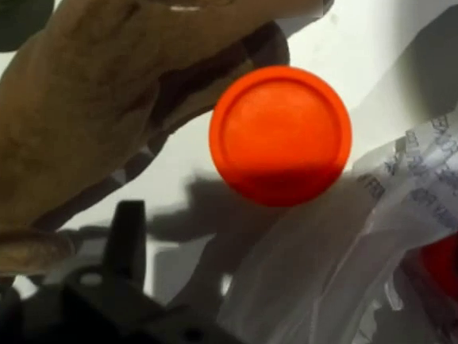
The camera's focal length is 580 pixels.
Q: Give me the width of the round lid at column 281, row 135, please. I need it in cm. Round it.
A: 5
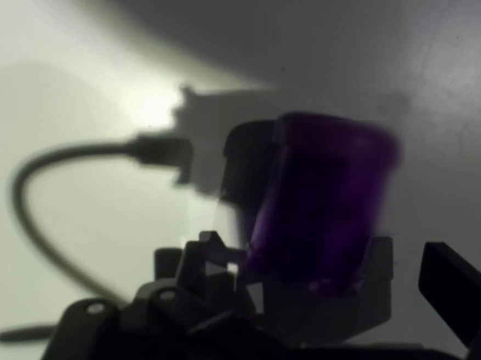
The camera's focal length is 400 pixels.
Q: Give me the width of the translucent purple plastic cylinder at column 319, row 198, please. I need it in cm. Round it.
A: 4
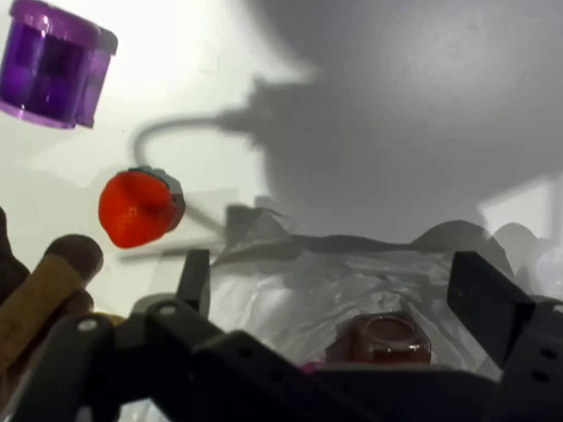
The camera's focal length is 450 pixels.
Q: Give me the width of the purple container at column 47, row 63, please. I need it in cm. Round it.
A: 6
